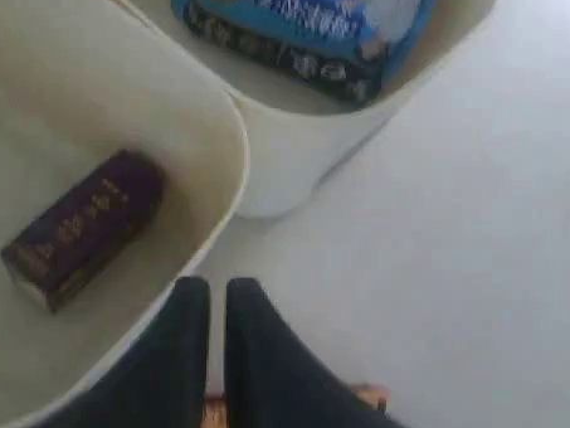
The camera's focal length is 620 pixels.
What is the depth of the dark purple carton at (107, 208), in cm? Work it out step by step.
Real size ≈ 9.3 cm
Edge pixels: (27, 281), (157, 164)
Apparent size = √((157 − 27)² + (281 − 164)²) = 175 px
Depth = focal length × real size / apparent size = 620 × 9.3 / 175 = 32.9 cm
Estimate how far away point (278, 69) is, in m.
0.414
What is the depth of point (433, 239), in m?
0.404
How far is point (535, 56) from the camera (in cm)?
50.0
